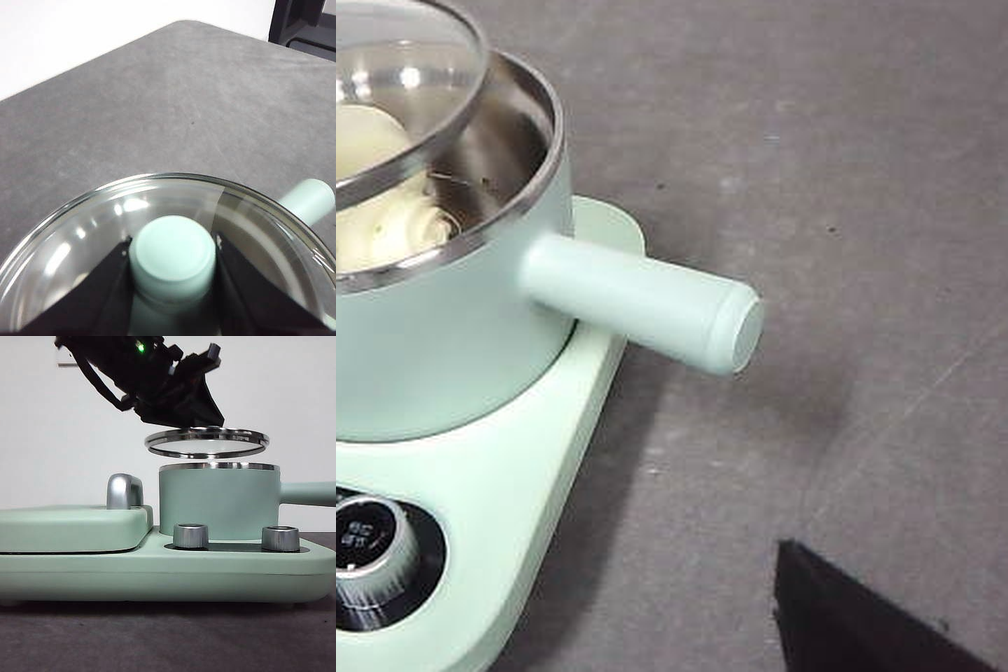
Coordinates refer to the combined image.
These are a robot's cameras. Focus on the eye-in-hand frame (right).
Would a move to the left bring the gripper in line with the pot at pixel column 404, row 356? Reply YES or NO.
YES
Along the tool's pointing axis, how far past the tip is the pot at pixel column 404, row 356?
About 186 mm along the axis.
